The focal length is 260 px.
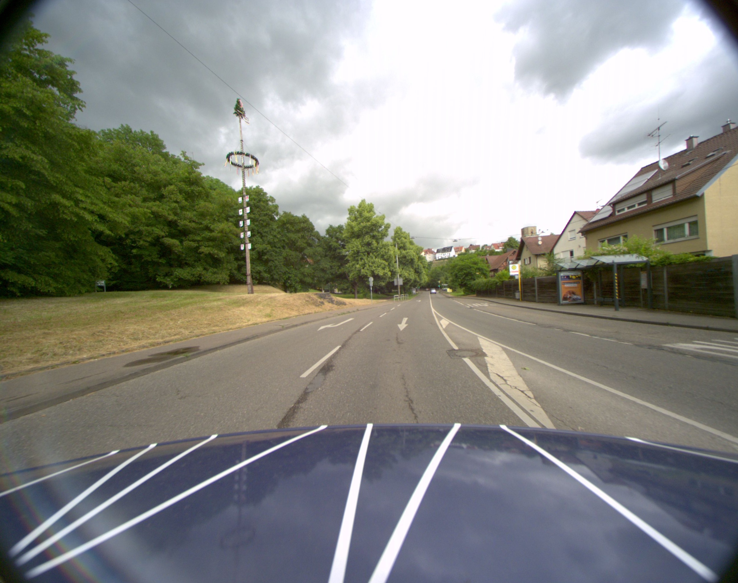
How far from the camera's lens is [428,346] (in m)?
7.73

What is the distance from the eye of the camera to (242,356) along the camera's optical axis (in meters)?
7.22

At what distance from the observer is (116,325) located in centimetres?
971

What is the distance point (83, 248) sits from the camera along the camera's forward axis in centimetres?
1768

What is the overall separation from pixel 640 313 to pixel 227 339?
689 inches

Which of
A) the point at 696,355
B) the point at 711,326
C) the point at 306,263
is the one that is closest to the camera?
the point at 696,355

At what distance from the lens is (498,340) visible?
8.32 meters

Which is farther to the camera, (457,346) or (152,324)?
(152,324)

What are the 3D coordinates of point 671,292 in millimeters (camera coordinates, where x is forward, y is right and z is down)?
(10993, 12787, -92)

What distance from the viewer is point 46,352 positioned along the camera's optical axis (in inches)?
252

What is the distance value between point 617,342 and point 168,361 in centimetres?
1220

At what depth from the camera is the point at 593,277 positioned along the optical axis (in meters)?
15.9

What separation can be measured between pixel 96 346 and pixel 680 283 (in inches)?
807

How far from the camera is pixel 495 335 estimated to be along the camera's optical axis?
9192mm

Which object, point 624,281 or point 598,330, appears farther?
point 624,281

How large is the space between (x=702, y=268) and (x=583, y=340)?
618 centimetres

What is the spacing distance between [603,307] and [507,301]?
31.2 ft

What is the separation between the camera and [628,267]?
1343cm

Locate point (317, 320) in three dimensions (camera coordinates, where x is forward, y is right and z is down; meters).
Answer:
(15.36, -3.13, 1.53)

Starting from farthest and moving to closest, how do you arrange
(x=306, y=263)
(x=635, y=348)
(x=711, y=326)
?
(x=306, y=263), (x=711, y=326), (x=635, y=348)

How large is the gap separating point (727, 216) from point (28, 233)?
40.5 metres

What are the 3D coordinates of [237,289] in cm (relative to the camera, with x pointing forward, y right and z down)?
(3339, -1716, -60)

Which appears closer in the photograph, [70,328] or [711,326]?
[711,326]
